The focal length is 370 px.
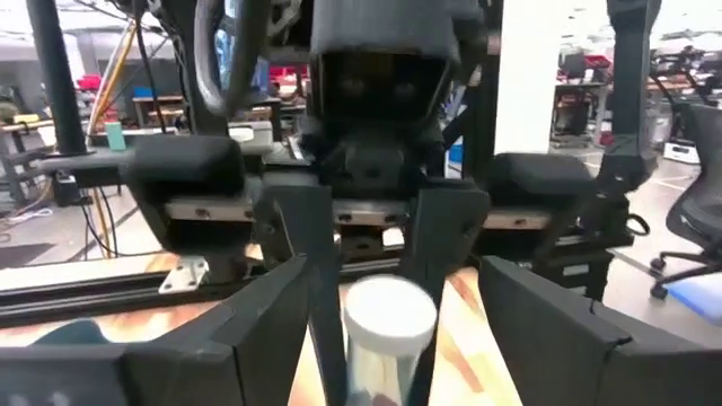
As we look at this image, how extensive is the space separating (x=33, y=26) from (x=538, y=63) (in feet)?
12.514

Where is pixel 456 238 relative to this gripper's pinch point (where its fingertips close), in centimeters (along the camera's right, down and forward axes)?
(2.5, -0.7, 2.8)

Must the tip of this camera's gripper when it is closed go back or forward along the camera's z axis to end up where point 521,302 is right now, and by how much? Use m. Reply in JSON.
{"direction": "back", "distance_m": 0.027}

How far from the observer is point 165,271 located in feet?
1.761

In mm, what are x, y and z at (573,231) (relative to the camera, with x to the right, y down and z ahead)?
(349, 42, 606)

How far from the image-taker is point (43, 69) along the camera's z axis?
690 millimetres

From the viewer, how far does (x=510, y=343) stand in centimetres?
8.8

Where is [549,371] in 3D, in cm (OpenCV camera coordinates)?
(3.8, 3.4, 7.4)

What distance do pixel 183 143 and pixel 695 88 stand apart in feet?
19.568

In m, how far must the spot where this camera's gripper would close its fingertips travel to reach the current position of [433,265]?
0.029

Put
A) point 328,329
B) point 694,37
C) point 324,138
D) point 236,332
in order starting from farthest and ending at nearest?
point 694,37
point 324,138
point 328,329
point 236,332

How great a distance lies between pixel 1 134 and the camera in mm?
3157

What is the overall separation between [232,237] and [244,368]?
0.121m

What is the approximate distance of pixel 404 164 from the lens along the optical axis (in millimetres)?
152

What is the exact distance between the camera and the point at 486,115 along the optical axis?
470 millimetres

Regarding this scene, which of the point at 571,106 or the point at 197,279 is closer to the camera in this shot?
the point at 197,279

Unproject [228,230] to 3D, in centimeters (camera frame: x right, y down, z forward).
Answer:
(-6.5, 1.2, 17.4)

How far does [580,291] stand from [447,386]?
366 millimetres

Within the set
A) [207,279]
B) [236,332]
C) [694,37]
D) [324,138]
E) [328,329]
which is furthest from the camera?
[694,37]

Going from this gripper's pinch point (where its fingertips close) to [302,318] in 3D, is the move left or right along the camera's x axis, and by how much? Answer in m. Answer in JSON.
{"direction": "left", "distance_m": 0.026}

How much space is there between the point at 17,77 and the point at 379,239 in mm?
5016

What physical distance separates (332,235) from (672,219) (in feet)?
8.131

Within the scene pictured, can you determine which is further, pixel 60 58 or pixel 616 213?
pixel 60 58

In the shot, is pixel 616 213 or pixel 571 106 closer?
pixel 616 213

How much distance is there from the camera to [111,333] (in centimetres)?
42.6

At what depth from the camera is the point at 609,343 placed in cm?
5.9

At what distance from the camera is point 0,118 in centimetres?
314.8
